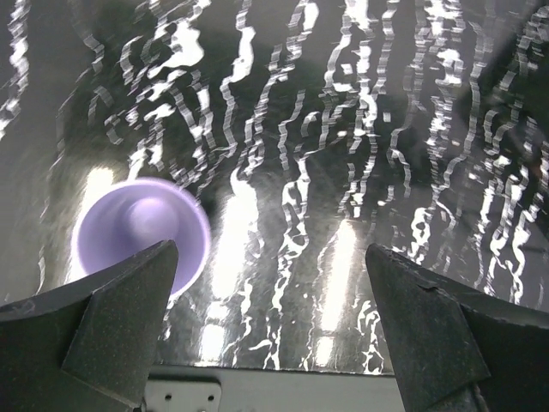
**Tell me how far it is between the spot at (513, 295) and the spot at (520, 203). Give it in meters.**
0.125 meters

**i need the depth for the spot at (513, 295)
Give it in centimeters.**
44.9 centimeters

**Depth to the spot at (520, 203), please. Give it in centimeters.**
44.1 centimeters

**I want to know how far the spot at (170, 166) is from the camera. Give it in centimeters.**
30.3 centimeters

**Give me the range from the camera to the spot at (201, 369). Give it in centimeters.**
32.4 centimeters

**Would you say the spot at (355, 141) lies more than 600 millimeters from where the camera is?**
no

